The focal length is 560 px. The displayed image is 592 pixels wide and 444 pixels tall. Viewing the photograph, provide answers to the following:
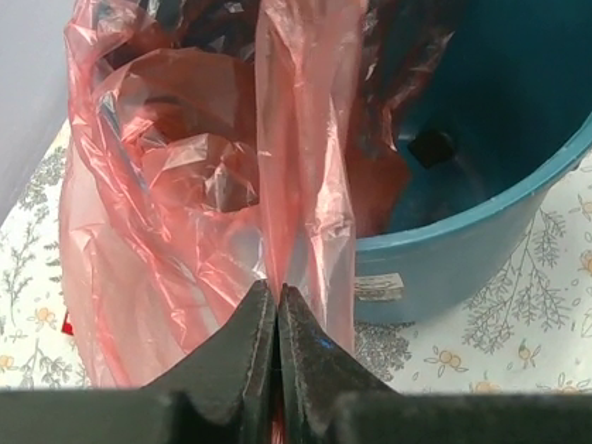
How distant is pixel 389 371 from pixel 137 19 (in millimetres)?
318

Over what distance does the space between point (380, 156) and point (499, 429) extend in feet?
1.132

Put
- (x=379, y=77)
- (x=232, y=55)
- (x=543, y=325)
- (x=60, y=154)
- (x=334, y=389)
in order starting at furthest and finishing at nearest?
(x=60, y=154), (x=543, y=325), (x=379, y=77), (x=232, y=55), (x=334, y=389)

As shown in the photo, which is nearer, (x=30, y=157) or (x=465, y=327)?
(x=465, y=327)

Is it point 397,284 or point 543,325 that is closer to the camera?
point 397,284

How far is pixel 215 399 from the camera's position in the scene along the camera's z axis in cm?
7.2

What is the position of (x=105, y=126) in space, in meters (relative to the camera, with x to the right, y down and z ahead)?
(-0.082, -0.041, 0.237)

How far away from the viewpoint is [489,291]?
17.61 inches

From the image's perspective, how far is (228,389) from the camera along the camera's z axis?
0.077 meters

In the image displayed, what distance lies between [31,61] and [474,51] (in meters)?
0.455

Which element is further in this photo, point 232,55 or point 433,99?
point 433,99

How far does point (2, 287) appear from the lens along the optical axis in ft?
1.836

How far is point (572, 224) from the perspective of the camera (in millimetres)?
452

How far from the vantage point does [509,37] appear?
0.346 metres

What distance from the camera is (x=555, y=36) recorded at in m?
0.302

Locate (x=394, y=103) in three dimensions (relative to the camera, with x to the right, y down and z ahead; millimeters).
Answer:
(62, -75, 353)

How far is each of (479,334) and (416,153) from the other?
16.5 centimetres

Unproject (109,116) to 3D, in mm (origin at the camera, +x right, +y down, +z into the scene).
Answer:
(-81, -46, 240)

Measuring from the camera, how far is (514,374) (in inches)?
16.58

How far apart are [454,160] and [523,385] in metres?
0.194

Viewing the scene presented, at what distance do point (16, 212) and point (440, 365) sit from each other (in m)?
0.461

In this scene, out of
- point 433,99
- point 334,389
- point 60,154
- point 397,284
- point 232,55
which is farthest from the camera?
point 60,154

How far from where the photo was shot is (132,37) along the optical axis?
0.858 feet
